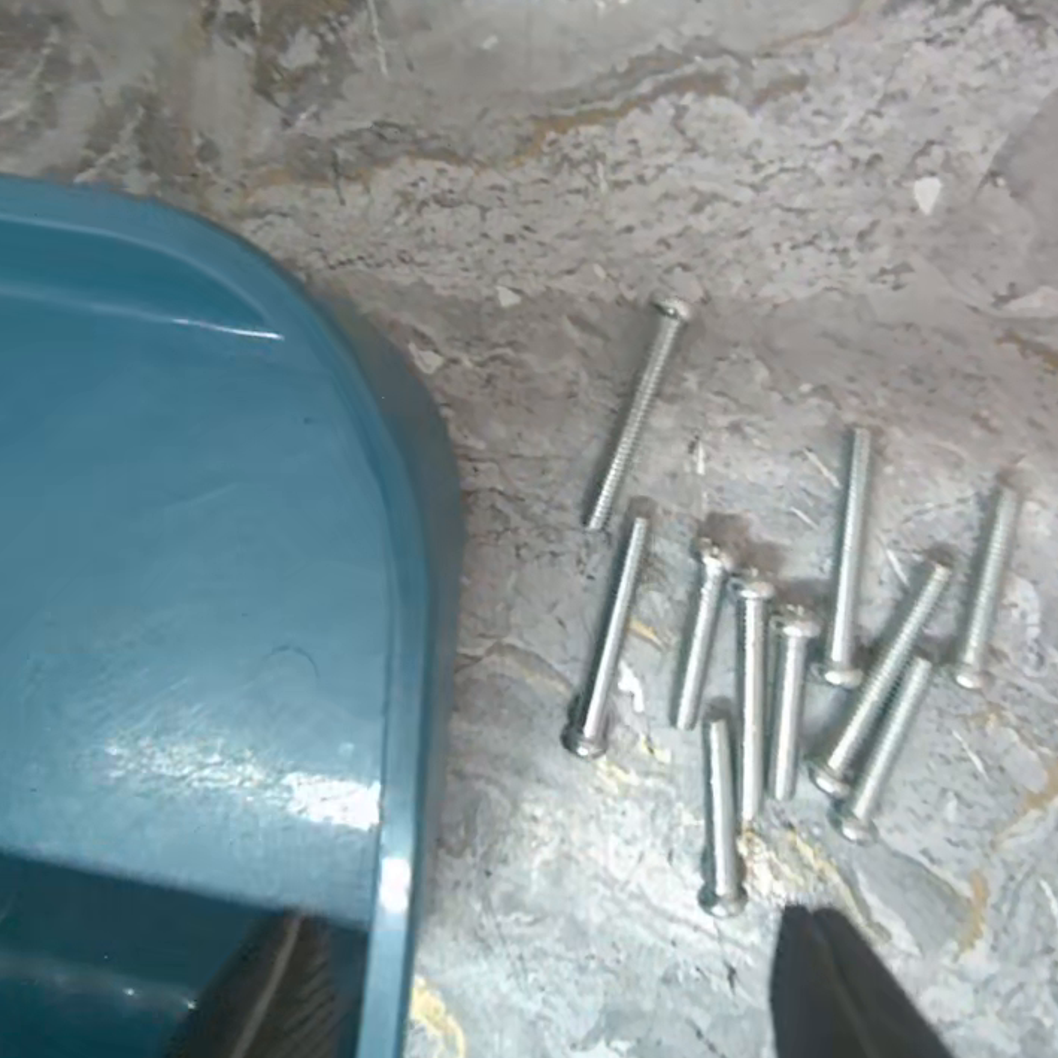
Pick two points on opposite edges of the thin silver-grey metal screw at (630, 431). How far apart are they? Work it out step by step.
Actual size: about 4.2 cm
Opposite edges: (598, 530), (675, 300)
Size in the image = sqrt((675 - 598)^2 + (530 - 300)^2) = 243 px
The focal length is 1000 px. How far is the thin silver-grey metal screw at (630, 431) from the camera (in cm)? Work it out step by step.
Depth = focal length * actual size / size in the image = 1000 * 4.2 / 243 = 17.3 cm
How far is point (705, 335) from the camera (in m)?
0.184
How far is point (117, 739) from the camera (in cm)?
20.5
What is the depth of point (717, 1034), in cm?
19.3
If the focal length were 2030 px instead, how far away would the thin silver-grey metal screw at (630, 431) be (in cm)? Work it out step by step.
Depth = focal length * actual size / size in the image = 2030 * 4.2 / 243 = 35.1 cm
